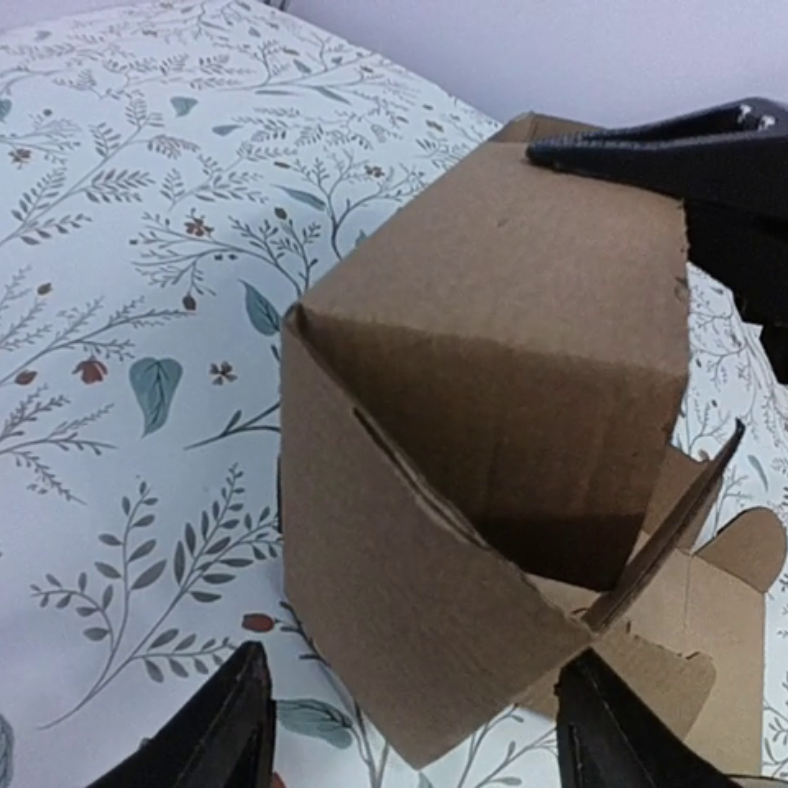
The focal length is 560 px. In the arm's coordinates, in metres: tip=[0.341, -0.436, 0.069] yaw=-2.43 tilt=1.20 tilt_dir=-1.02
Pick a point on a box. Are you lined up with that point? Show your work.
Box: at (493, 513)
Spot straight below the gripper: (321, 717)
Gap right in the picture ≈ 0.001 m
Gap up in the picture ≈ 0.020 m
Picture right, in the arm's axes = (cos(yaw), sin(yaw)) = (cos(-2.43), sin(-2.43)) = (-0.757, -0.653)
Picture up, in the arm's axes = (-sin(yaw), cos(yaw)) = (0.653, -0.757)
Move = gap right * picture right + gap up * picture up = 0.001 * (-0.757, -0.653) + 0.020 * (0.653, -0.757) = (0.012, -0.016) m
Goal = tip + move = (0.341, -0.436) + (0.012, -0.016) = (0.353, -0.452) m
Length of the move = sqrt(0.012^2 + (-0.016)^2) = 0.02000 m
Lined up (within 0.02 m)? 0.02000 >= 0.02, so no
